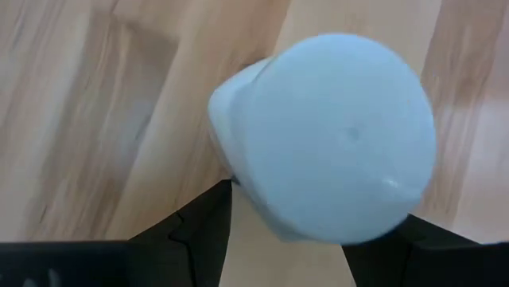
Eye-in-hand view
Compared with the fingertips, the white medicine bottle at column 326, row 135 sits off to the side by 5 millimeters to the right.
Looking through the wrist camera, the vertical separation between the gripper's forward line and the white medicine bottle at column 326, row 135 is 39 millimeters up.
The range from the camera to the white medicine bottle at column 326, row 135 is 55 millimeters.
